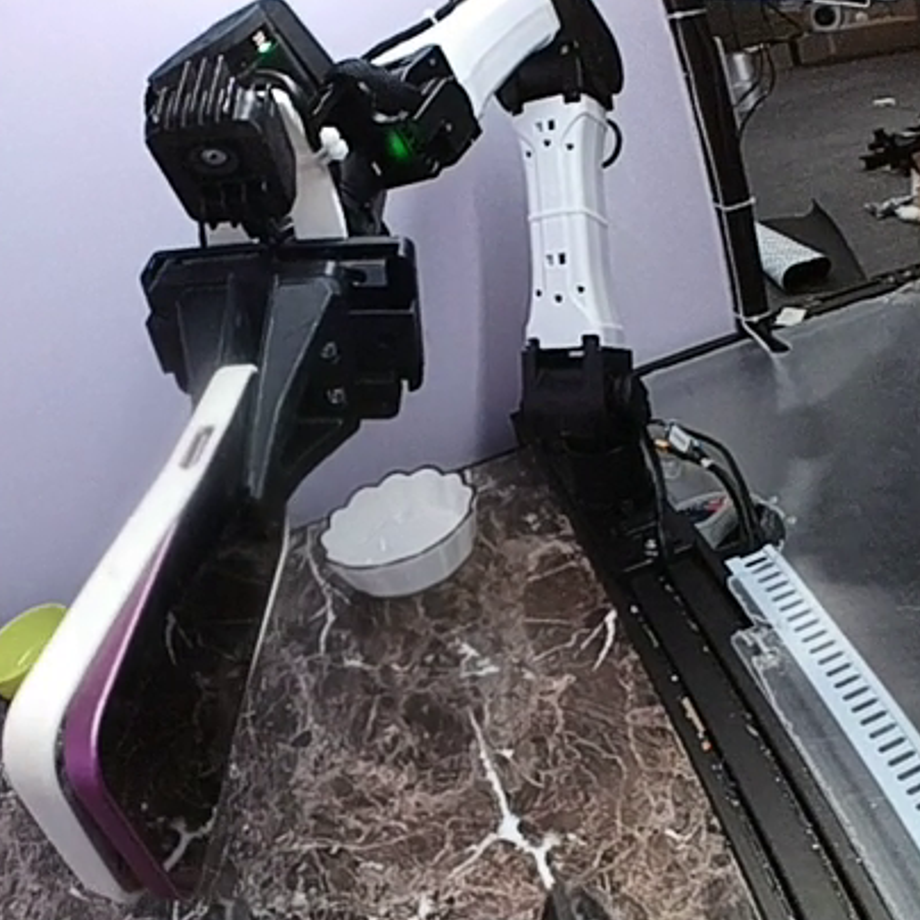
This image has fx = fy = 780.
**Question:** Please tell me the depth of the white bowl as seen from the camera.
**Answer:** 25.1 inches.

**Question:** From this photo, how wide is the white bowl?
**Answer:** 5.0 inches.

